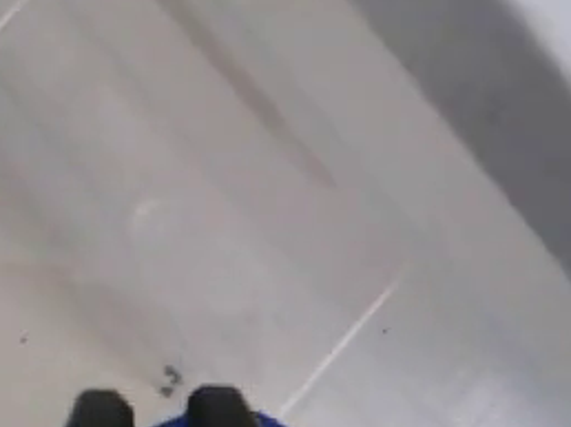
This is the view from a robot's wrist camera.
Prompt: From where this photo was taken, how far away is point <12, 403>?
[A] 10.7 centimeters
[B] 17.7 centimeters
[C] 29.2 centimeters
Response: C

Prompt: At what distance from the camera does point <162, 288> appear?
[A] 31.0 centimeters
[B] 20.1 centimeters
[C] 13.1 centimeters
Response: A

Prompt: Which is more close to camera, point <565, 237> or point <25, 9>?
[A] point <25, 9>
[B] point <565, 237>
Response: B

Prompt: Between point <558, 12> and point <29, 379>, how much farther out is the latter?
[A] 55.6 centimeters
[B] 20.8 centimeters
[C] 34.0 centimeters
Response: B

Prompt: what is distance between point <162, 288> and point <25, 9>
[A] 18.4 centimeters
[B] 8.7 centimeters
Response: B

